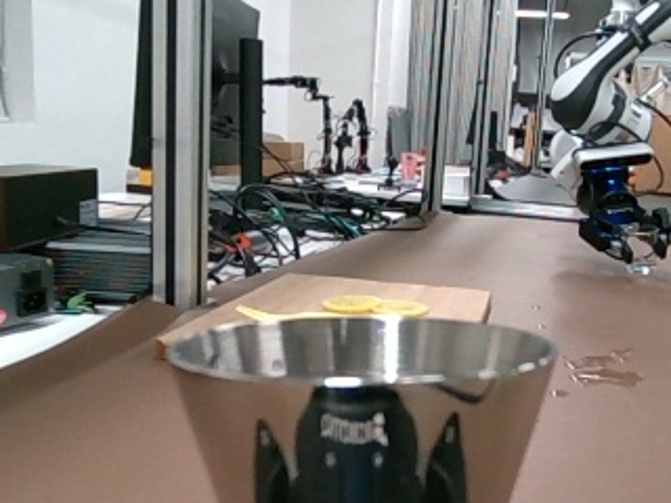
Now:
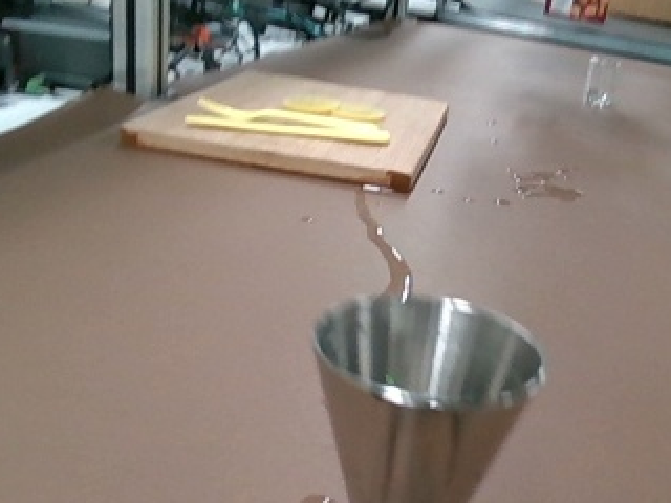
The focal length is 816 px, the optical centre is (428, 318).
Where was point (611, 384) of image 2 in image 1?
out of view
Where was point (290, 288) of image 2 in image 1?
out of view
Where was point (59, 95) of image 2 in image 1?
[99, 311]
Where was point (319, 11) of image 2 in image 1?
[356, 211]
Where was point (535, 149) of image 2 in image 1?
[585, 332]
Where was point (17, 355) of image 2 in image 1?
out of view
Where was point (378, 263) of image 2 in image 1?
hidden
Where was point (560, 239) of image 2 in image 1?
[628, 430]
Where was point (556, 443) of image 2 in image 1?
out of view
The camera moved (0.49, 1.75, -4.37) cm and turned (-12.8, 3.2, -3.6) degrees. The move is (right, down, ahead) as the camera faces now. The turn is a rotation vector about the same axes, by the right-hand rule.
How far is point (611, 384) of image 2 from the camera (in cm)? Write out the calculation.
In image 1: out of view, so can't triangulate
Estimated depth: about 40.9 cm
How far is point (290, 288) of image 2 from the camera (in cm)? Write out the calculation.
In image 1: out of view, so can't triangulate
Estimated depth: about 45.5 cm
